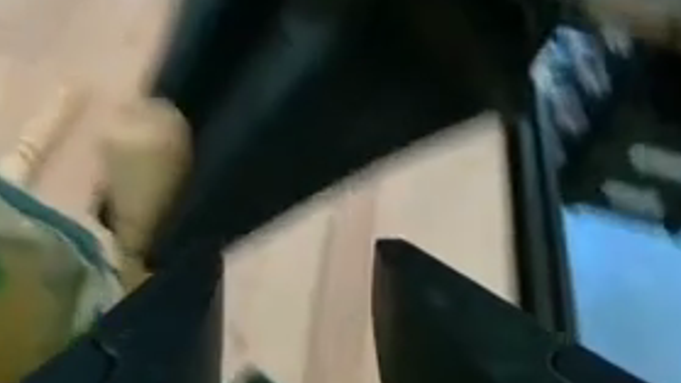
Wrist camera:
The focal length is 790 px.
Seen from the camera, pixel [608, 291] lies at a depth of 154.7 cm.
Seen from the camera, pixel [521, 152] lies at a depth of 48.1 cm.
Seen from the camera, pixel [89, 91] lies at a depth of 42.6 cm.
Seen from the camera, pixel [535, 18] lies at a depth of 14.9 cm.
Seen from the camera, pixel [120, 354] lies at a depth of 6.9 cm.
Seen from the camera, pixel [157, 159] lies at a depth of 14.8 cm.
